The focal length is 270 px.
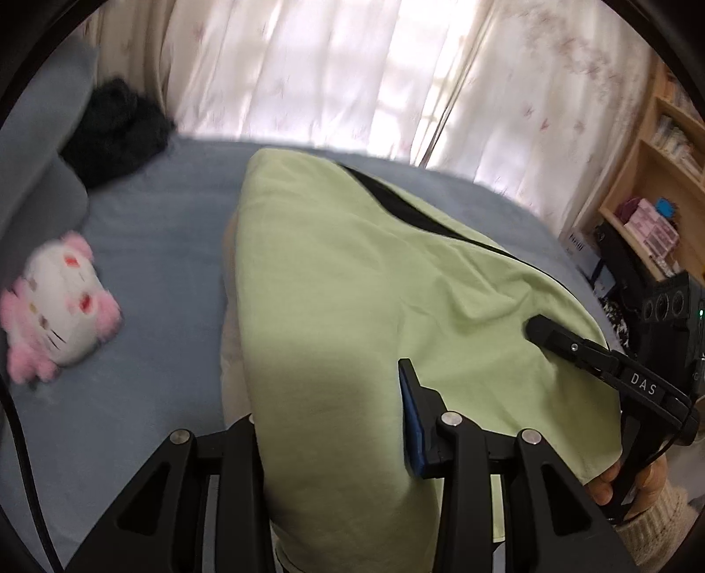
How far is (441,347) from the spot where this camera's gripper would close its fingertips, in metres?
0.06

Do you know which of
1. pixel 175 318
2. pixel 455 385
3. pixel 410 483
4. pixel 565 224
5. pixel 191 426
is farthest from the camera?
pixel 565 224

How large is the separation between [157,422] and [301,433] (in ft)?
0.93

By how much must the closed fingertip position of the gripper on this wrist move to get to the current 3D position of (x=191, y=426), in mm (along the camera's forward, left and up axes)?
(106, 176, -106)

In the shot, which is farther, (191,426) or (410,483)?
(191,426)

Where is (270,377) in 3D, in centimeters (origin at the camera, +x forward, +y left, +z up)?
(7.0, 2.2, -2.2)

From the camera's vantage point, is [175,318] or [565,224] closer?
[175,318]

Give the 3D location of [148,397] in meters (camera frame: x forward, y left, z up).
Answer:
(0.239, 0.239, -0.116)

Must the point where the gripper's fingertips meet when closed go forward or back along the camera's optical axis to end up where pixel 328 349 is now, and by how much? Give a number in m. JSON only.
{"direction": "back", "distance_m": 0.052}

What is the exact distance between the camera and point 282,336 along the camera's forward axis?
0.08 metres

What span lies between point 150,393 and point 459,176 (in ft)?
3.66

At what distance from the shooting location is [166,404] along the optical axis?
24.2cm

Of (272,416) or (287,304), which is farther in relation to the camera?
(287,304)

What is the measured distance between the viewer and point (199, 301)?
1.104ft

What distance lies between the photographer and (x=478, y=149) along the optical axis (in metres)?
0.83

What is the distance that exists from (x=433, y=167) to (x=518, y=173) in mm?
385

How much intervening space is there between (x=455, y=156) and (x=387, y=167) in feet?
1.04

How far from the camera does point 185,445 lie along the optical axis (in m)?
0.06

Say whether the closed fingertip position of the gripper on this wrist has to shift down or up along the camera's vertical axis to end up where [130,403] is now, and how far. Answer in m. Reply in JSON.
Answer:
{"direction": "down", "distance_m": 0.090}

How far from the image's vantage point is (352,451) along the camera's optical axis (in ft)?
0.20

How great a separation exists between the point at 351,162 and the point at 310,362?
807mm

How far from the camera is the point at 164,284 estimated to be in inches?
13.17

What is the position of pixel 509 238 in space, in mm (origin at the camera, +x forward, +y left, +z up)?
(694, -471, 179)

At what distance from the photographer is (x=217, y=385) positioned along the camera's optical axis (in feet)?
0.91

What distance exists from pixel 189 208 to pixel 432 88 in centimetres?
80.9

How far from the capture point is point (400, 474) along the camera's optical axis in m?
0.06

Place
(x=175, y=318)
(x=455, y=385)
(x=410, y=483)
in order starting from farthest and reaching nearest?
(x=175, y=318) > (x=455, y=385) > (x=410, y=483)
